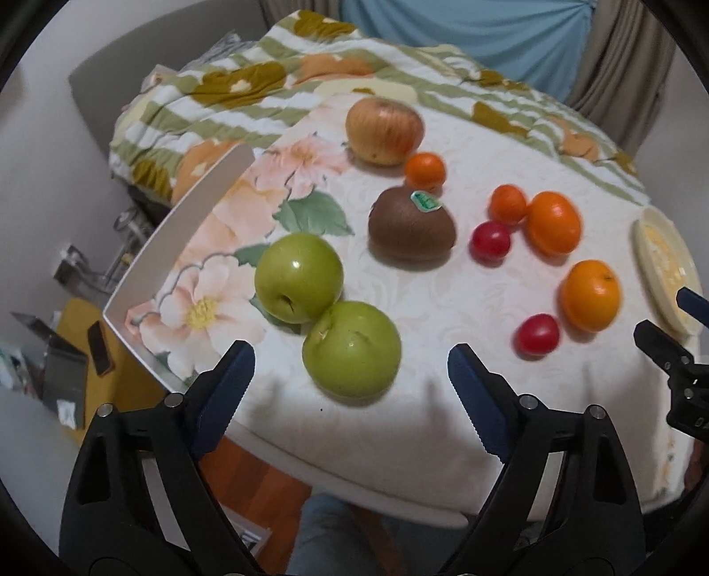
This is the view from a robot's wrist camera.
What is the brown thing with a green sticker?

It looks like a kiwi fruit.

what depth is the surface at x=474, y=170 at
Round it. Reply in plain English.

The camera is separated from the surface at x=474, y=170 by 0.25 meters.

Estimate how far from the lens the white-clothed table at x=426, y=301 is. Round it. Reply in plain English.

The estimated depth of the white-clothed table at x=426, y=301 from the camera is 0.18 meters.

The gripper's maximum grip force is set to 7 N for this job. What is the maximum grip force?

The maximum grip force is 7 N.

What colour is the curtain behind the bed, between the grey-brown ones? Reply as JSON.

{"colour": "blue"}

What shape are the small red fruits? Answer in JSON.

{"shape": "round"}

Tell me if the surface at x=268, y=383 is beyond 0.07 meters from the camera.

Yes.

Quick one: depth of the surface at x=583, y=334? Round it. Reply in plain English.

The depth at the surface at x=583, y=334 is 0.16 meters.

